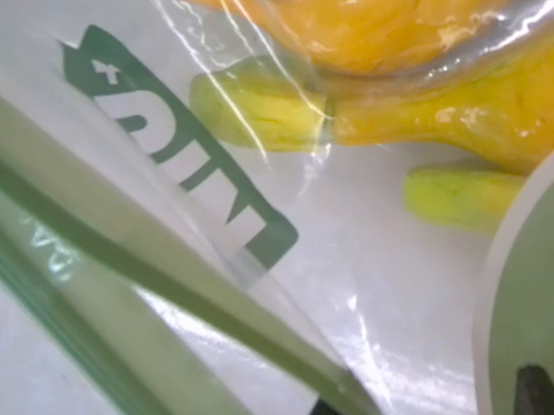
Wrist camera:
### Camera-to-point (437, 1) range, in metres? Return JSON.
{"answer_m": 0.115}

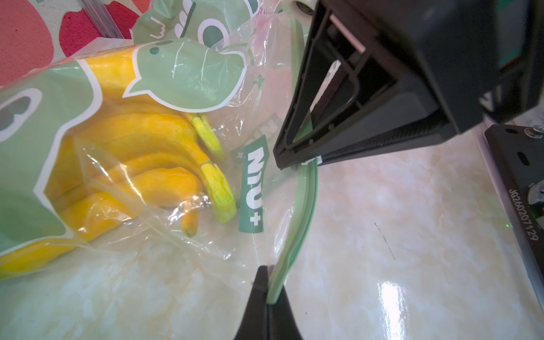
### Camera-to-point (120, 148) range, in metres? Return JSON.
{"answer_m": 0.144}

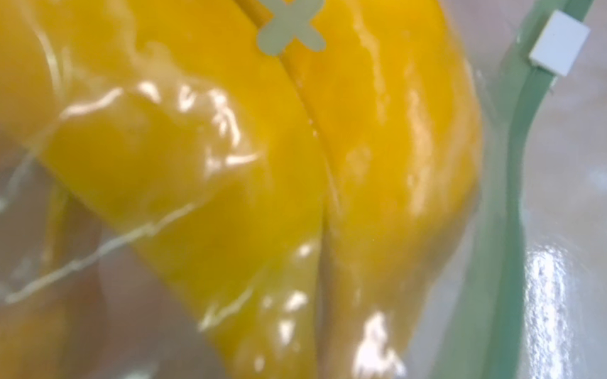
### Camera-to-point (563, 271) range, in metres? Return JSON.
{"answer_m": 0.144}

